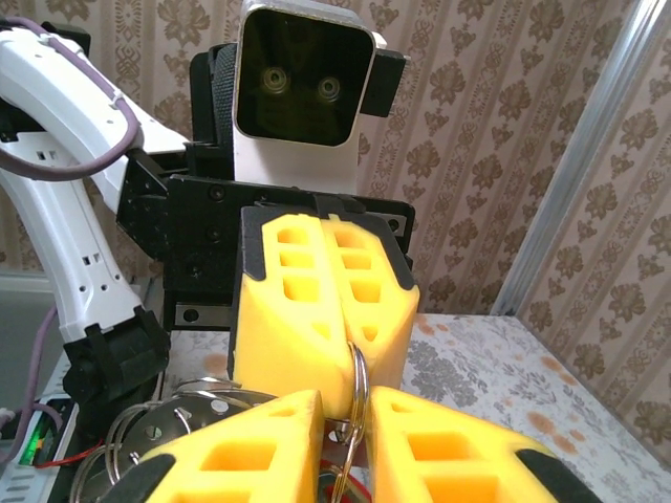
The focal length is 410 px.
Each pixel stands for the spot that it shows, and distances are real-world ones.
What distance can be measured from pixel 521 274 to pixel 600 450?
0.404 meters

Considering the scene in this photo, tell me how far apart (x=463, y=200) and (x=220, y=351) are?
21.03 inches

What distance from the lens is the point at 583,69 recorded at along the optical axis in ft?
2.419

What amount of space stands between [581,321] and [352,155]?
0.810m

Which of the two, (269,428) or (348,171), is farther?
(348,171)

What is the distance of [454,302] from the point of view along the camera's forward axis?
94.0cm

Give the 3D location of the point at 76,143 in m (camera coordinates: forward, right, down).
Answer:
(0.301, -0.195, -0.080)

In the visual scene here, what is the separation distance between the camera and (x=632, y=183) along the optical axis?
2.358 ft

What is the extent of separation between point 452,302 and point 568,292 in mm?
238

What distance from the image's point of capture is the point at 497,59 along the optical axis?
0.693m

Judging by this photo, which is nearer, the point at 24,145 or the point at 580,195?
the point at 24,145

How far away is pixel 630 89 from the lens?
729mm

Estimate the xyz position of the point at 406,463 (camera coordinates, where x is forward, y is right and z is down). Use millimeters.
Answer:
(61, 10, 32)

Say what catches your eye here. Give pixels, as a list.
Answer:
- keyring [360,372]

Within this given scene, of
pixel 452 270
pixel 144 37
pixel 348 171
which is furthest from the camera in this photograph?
pixel 452 270

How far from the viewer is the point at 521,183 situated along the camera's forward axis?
82.6cm

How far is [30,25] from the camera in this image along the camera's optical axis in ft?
1.102

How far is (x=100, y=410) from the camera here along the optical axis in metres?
0.395
